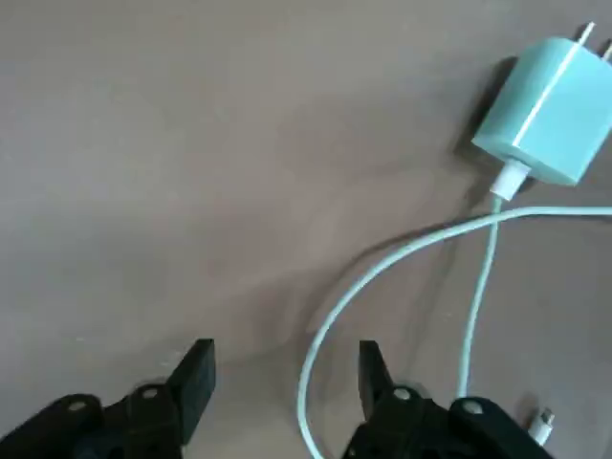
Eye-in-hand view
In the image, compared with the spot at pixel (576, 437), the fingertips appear higher.
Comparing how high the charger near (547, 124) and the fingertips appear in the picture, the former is higher.
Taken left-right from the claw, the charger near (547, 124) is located 10.0 cm right.
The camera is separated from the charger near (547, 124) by 14.1 cm.
